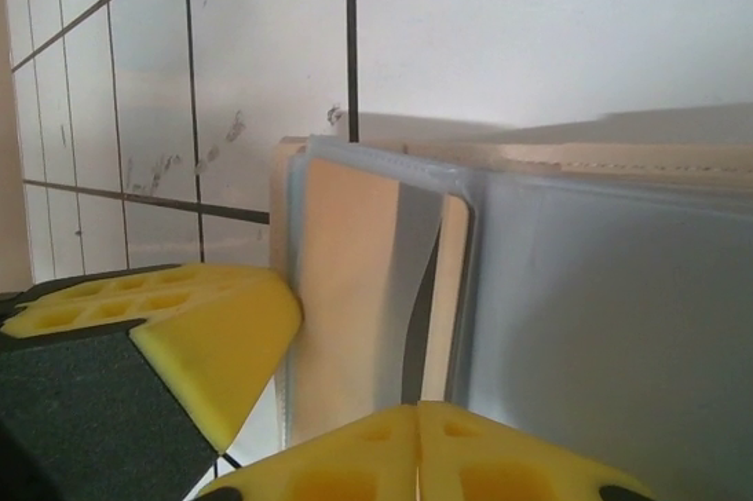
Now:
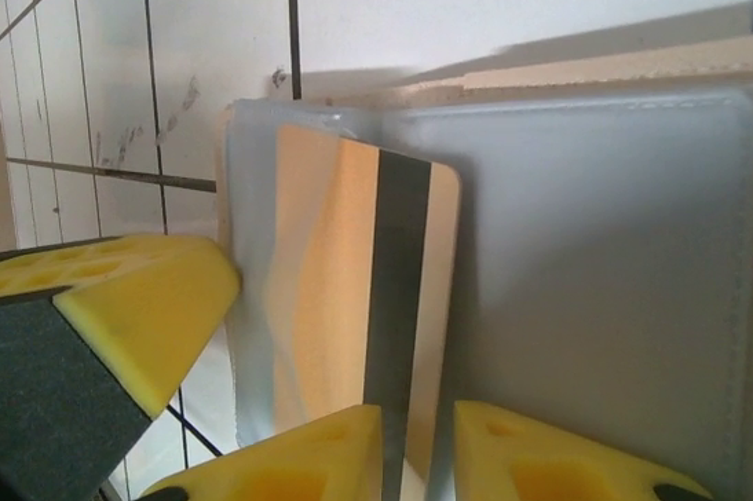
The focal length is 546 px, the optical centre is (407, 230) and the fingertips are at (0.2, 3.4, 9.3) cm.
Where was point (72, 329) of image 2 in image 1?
[146, 362]
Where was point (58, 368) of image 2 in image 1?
[131, 401]
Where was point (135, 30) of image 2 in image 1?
[175, 62]
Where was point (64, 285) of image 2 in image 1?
[138, 318]
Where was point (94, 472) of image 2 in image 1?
out of view
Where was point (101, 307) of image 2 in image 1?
[175, 340]
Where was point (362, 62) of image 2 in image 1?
[425, 109]
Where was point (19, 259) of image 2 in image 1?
[81, 287]
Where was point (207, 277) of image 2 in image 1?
[273, 309]
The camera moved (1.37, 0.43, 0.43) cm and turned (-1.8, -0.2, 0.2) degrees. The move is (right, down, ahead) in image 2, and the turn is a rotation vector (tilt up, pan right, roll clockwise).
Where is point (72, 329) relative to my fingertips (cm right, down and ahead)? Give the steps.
Same point in image 1: (146, 362)
Lens distortion: small
Without the rotation = (146, 362) rotated by (1.8, 0.2, -0.2) degrees = (151, 345)
Shift in x = 151 - 72 = 79 px
Pixels from centre = 151 - 407 = -256 px
Depth = (focal length × move right - pixels from centre × move ahead) / shift = (546 × 1.37 - (-256) × 0.43) / 79 = (748.02 - (-110.08)) / 79 = 858.1 / 79 = 10.9 cm
Right of the camera = (x - centre x) × depth / focal length = (72 - 407) × 10.9 / 546 = -6.7 cm
Down from the camera = (y - centre y) × depth / focal length = (329 - 230) × 10.9 / 546 = 2.0 cm
Offset = (right, down, depth) - fingertips = (-6.7, 2.0, 10.9) - (0.2, 3.4, 9.3) = (-6.9, -1.4, 1.6) cm
Would the fingertips close on that exact spot? no
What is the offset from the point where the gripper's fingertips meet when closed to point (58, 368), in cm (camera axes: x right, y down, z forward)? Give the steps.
Same point in image 1: (131, 401)
Lens distortion: small
Without the rotation = (131, 401) rotated by (1.8, 0.2, -0.2) degrees = (136, 383)
Shift in x = 136 - 58 = 78 px
Pixels from centre = 136 - 407 = -271 px
Depth = (focal length × move right - pixels from centre × move ahead) / shift = (546 × 1.37 - (-271) × 0.43) / 78 = (748.02 - (-116.53)) / 78 = 864.55 / 78 = 11.1 cm
Right of the camera = (x - centre x) × depth / focal length = (58 - 407) × 11.1 / 546 = -7.1 cm
Down from the camera = (y - centre y) × depth / focal length = (368 - 230) × 11.1 / 546 = 2.8 cm
Offset = (right, down, depth) - fingertips = (-7.1, 2.8, 11.1) - (0.2, 3.4, 9.3) = (-7.3, -0.6, 1.8) cm
Would the fingertips close on that exact spot? no
